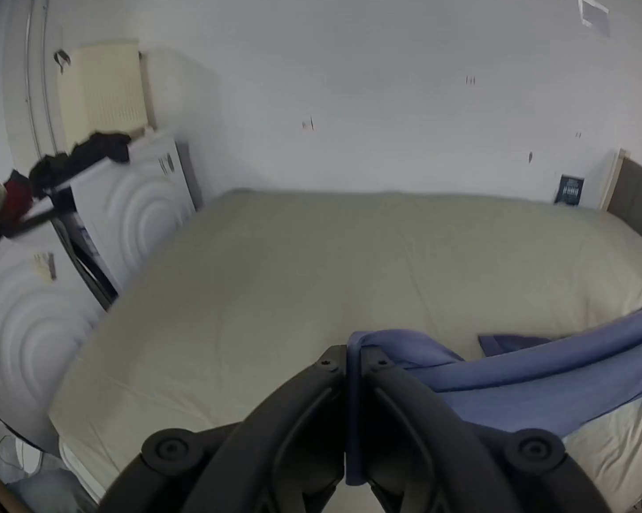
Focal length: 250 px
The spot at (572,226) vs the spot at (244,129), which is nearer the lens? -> The spot at (572,226).
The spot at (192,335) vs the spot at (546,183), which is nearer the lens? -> The spot at (192,335).
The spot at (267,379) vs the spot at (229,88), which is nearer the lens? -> The spot at (267,379).
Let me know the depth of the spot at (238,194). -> Roughly 108.8 cm.
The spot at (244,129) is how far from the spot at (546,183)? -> Roughly 142.8 cm.
